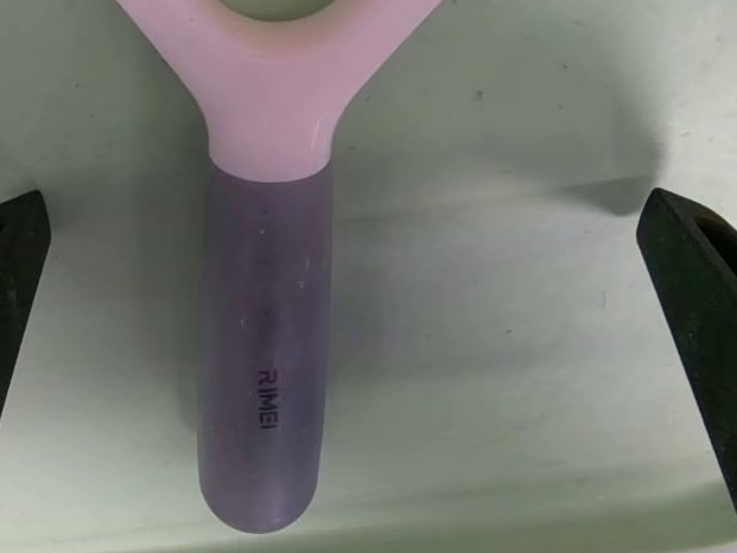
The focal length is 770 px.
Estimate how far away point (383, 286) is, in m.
0.137
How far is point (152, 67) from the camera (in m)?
0.108
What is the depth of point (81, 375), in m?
0.151
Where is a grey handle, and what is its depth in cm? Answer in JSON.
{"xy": [266, 351], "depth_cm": 12.0}
